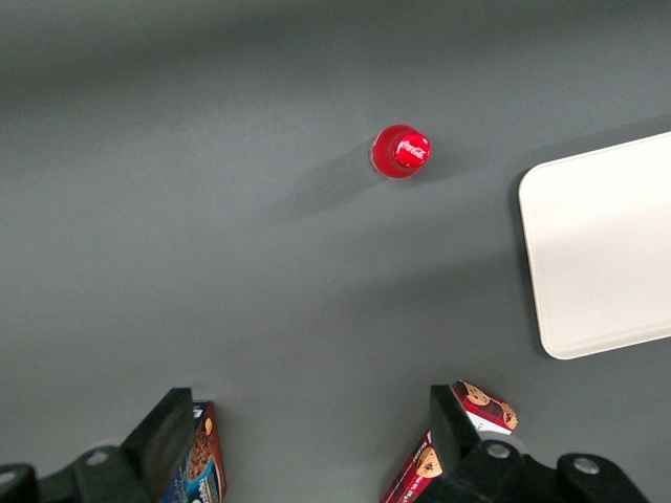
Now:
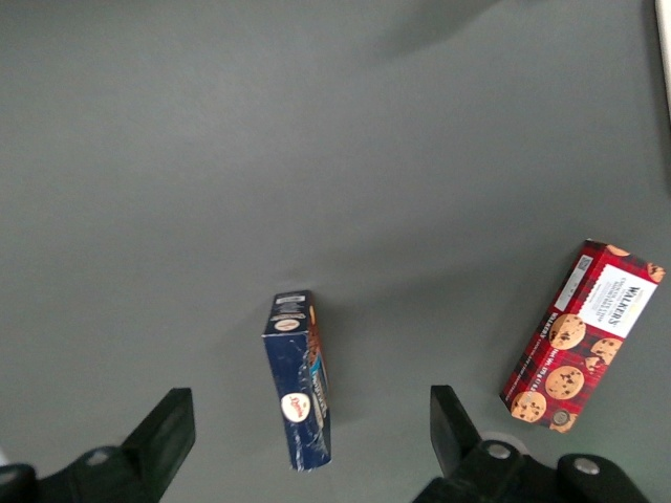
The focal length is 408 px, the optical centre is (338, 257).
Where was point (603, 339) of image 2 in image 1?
hidden
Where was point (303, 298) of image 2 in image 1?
[200, 412]
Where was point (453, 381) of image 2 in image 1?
[339, 484]
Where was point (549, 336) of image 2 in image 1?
[417, 464]
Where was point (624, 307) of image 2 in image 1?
hidden
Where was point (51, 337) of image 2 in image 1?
out of view
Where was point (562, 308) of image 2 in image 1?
[427, 441]
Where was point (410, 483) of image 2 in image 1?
out of view
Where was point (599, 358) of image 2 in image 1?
hidden
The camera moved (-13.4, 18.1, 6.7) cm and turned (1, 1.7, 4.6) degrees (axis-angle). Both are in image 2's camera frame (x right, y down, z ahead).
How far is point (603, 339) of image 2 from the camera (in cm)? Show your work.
Same point in image 1: hidden, so can't triangulate
Estimated depth ~ 44.1 cm
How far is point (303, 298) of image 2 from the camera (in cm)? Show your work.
Same point in image 1: (200, 412)
Lens distortion: small
Corrected for the turn = (200, 412) rotated by (-1, -1.7, -4.6) degrees = (199, 433)
Parallax in y = 433 - 298 = 135 px
Pixels from centre = 433 - 257 = 176 px
Depth = (focal length * move down - pixels from centre * move ahead) / parallax = (408 * 18.1 - 176 * 6.7) / 135 = (7384.8 - 1179.2) / 135 = 6205.6 / 135 = 46.0 cm
